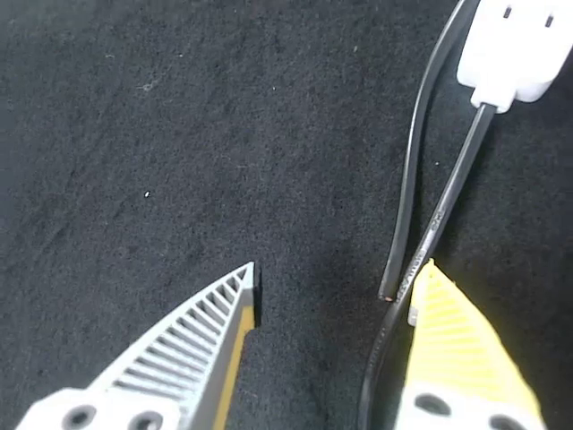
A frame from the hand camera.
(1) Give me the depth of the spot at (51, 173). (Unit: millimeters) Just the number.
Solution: 187
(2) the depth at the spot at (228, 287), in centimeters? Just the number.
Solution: 11.1
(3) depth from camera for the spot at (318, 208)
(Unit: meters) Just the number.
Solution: 0.148
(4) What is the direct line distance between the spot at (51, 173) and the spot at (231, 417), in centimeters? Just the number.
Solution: 13.4
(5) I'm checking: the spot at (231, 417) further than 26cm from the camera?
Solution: Nope.
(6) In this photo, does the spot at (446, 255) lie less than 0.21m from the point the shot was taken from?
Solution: Yep.
